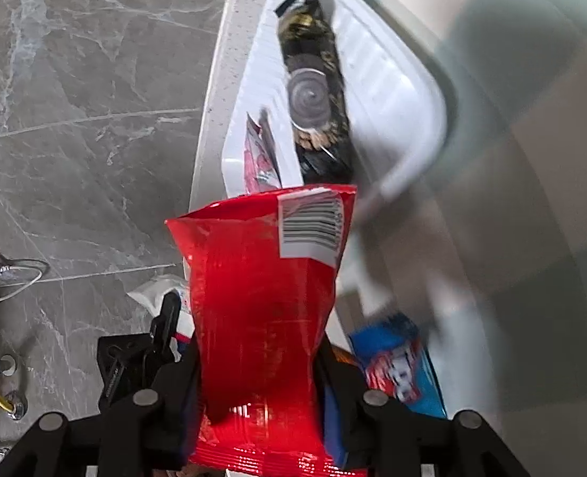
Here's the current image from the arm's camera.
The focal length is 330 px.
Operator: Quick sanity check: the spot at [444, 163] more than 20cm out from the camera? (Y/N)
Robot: N
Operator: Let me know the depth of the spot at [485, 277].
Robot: 12.2cm
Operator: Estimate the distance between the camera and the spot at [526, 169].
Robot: 9.8cm
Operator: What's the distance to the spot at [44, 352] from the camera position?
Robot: 52.1cm
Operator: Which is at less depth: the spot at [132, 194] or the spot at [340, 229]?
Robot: the spot at [340, 229]
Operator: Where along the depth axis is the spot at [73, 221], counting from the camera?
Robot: 43.6cm
